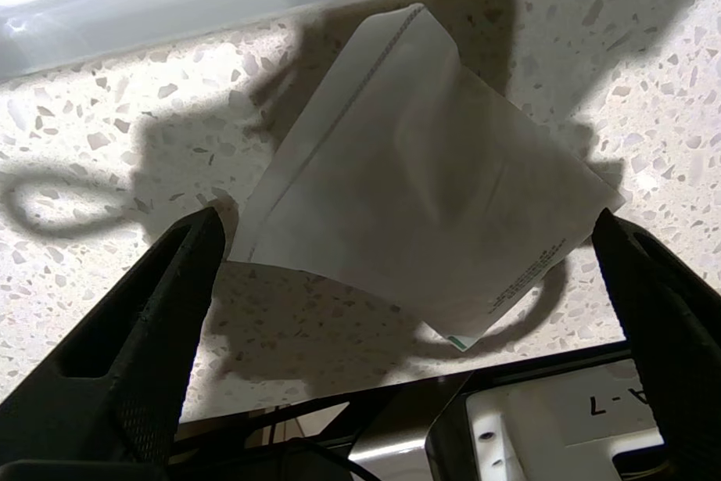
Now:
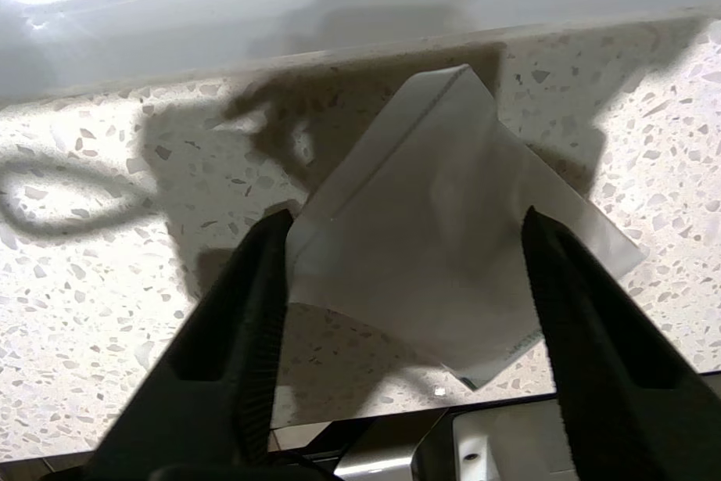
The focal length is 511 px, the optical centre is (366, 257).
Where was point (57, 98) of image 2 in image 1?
[13, 77]
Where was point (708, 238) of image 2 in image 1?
[693, 177]
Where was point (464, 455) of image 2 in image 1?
[479, 434]
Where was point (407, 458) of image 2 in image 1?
[421, 441]
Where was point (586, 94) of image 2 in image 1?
[544, 30]
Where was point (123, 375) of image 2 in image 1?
hidden
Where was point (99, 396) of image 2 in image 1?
hidden
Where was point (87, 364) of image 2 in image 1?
hidden
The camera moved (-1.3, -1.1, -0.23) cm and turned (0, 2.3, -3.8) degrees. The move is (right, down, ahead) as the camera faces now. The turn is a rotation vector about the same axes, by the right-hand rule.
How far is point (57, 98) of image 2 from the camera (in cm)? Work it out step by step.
In image 1: (13, 77)
Lens distortion: small
With the camera's turn undone = (13, 77) rotated by (0, -2.3, 3.8) degrees = (-5, 47)
Parallax in x = -5 − 57 = -62 px
Pixels from centre = -5 − 366 = -371 px
Depth = (focal length × move right − pixels from centre × move ahead) / parallax = (511 × (-1.3) − (-371) × (-0.23)) / (-62) = (-664.3 − 85.33) / (-62) = -749.63 / (-62) = 12.1 cm
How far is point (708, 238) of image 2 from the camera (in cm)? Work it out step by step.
In image 1: (693, 177)
Lens distortion: small
With the camera's turn undone = (693, 177) rotated by (0, -2.3, 3.8) degrees = (669, 200)
Parallax in x = 669 − 708 = -39 px
Pixels from centre = 669 − 366 = 303 px
Depth = (focal length × move right − pixels from centre × move ahead) / parallax = (511 × (-1.3) − 303 × (-0.23)) / (-39) = (-664.3 − (-69.69)) / (-39) = -594.61 / (-39) = 15.2 cm
